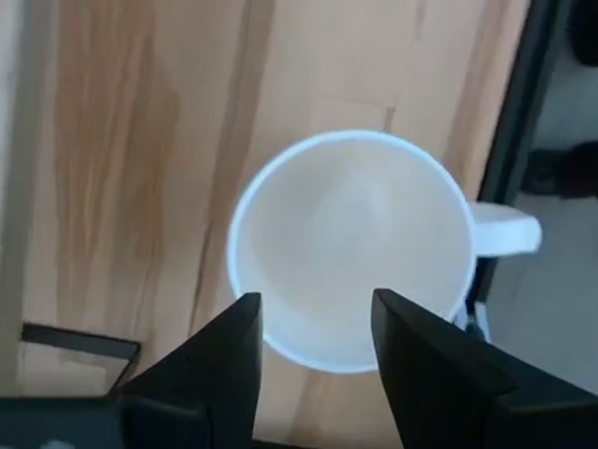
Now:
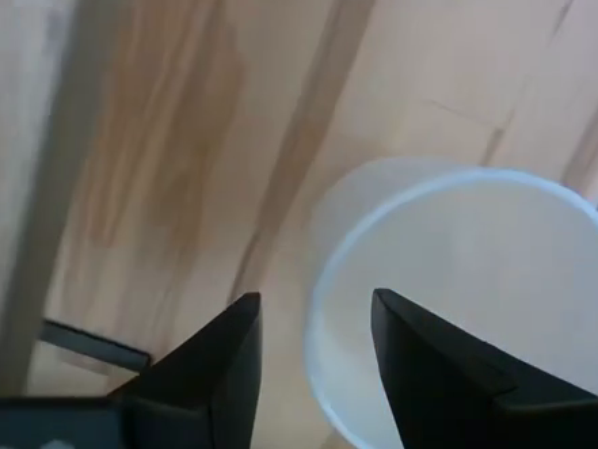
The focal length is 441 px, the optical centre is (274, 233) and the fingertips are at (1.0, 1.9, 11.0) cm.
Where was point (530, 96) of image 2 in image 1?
[410, 79]
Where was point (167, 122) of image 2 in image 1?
[122, 146]
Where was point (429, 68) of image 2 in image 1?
[325, 68]
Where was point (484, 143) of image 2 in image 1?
[381, 120]
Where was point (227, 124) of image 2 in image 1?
[171, 139]
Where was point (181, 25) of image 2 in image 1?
[121, 65]
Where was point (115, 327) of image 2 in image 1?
[105, 323]
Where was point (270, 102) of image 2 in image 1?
[203, 115]
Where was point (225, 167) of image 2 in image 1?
[176, 175]
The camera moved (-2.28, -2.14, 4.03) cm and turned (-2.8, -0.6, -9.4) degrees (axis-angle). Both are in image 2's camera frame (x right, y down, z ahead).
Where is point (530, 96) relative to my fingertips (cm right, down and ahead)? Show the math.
In image 1: (410, 79)
Lens distortion: small
With the camera's turn undone = (410, 79) rotated by (2.8, 0.6, 9.4) degrees = (443, 79)
Disparity in x = 443 - 530 = -87 px
Pixels from centre = 443 - 274 = 169 px
Depth = (focal length * move right - pixels from centre * move ahead) / disparity = (441 * (-2.28) - 169 * 4.03) / (-87) = (-1005.48 - 681.07) / (-87) = -1686.55 / (-87) = 19.4 cm
Right of the camera ~ 11.4 cm
Down from the camera ~ -6.1 cm
Offset = (right, down, depth) - fingertips = (11.4, -6.1, 19.4) - (1.0, 1.9, 11.0) = (10.4, -8.0, 8.4) cm
Between the fingers? no
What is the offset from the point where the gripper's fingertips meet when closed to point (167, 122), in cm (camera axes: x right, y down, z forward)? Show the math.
In image 1: (122, 146)
Lens distortion: small
With the camera's turn undone = (122, 146) rotated by (2.8, 0.6, 9.4) degrees = (143, 100)
Disparity in x = 143 - 167 = -24 px
Pixels from centre = 143 - 274 = -131 px
Depth = (focal length * move right - pixels from centre * move ahead) / disparity = (441 * (-2.28) - (-131) * 4.03) / (-24) = (-1005.48 - (-527.93)) / (-24) = -477.55 / (-24) = 19.9 cm
Right of the camera = (x - centre x) * depth / focal length = (167 - 274) * 19.9 / 441 = -4.8 cm
Down from the camera = (y - centre y) * depth / focal length = (122 - 233) * 19.9 / 441 = -5.0 cm
Offset = (right, down, depth) - fingertips = (-4.8, -5.0, 19.9) - (1.0, 1.9, 11.0) = (-5.8, -6.9, 8.9) cm
Between the fingers? no
